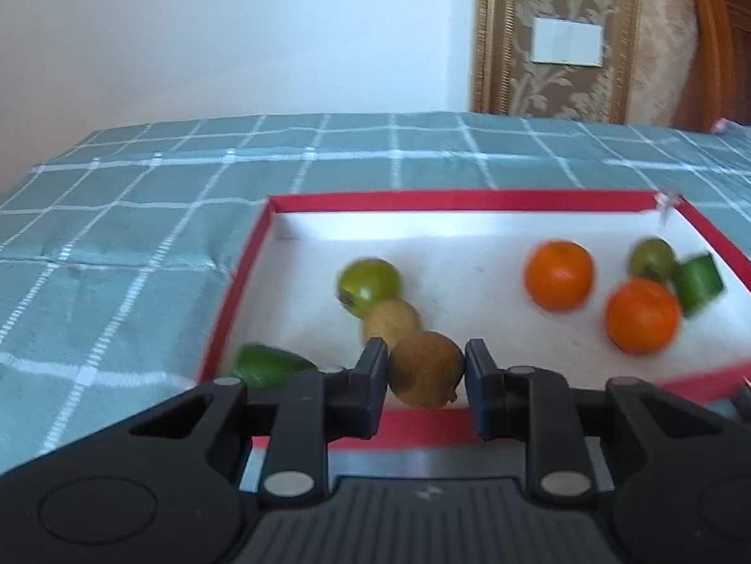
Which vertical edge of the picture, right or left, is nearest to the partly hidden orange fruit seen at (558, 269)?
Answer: right
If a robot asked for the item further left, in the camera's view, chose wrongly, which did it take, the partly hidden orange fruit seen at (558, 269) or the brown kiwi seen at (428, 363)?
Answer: the partly hidden orange fruit
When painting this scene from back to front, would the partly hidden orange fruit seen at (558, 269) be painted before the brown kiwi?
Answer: yes
